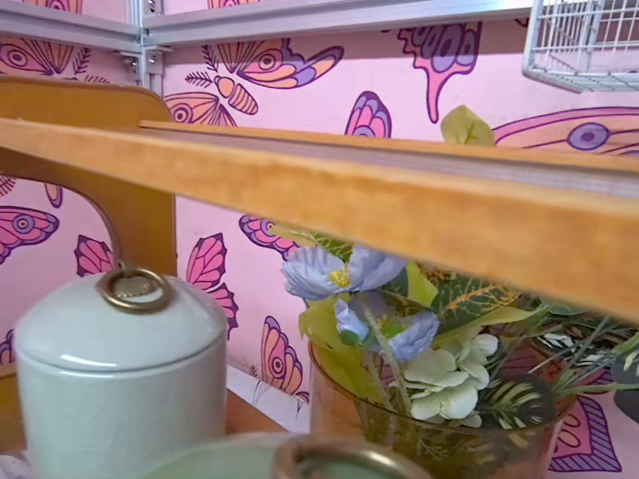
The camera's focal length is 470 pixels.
How far is it from the cream canister located at <121, 385> over to the shelf located at <486, 209> (cm)?
Answer:
12.6 cm.
How far is it from the point at <300, 166> over to the point at <82, 326> (cm)?
Answer:
11.4 cm.
How far is it from the point at <174, 244> over to the point at <362, 48> (cm)?
Answer:
31.0 cm.
How far is it from the point at <145, 233> over to the point at <502, 439> (cm)?
Answer:
23.3 cm.
camera to the point at <145, 233> distance pls
(Unit: cm)
Answer:
27.3 cm.
